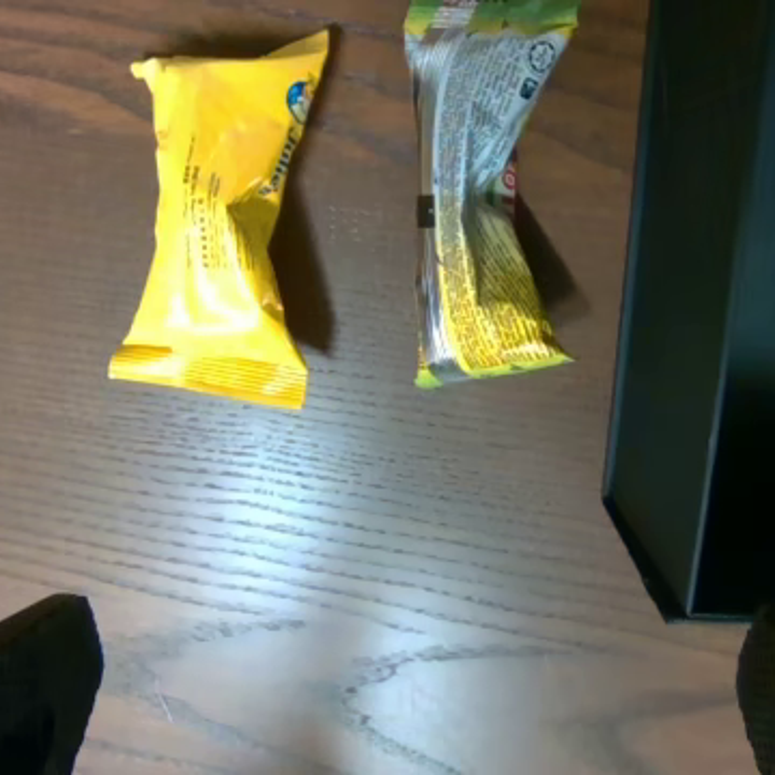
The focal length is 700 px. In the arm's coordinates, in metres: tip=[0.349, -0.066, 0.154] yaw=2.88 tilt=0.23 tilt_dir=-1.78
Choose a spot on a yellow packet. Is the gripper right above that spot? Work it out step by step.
Yellow packet: at (220, 224)
Spot straight below the gripper: (418, 383)
Error right in the picture ≈ -0.058 m
Error up in the picture ≈ 0.054 m
Picture right, in the arm's axes = (cos(yaw), sin(yaw)) = (cos(2.88), sin(2.88)) = (-0.966, 0.259)
Picture up, in the arm's axes = (-sin(yaw), cos(yaw)) = (-0.259, -0.966)
Move = error right × picture right + error up × picture up = -0.058 × (-0.966, 0.259) + 0.054 × (-0.259, -0.966) = (0.042, -0.067) m
New position = tip + move = (0.349, -0.066) + (0.042, -0.067) = (0.391, -0.133) m
Distance to move = √(0.042² + (-0.067)²) = 0.079 m
Lined up (within 0.02 m)? 0.079 ≥ 0.02, so no
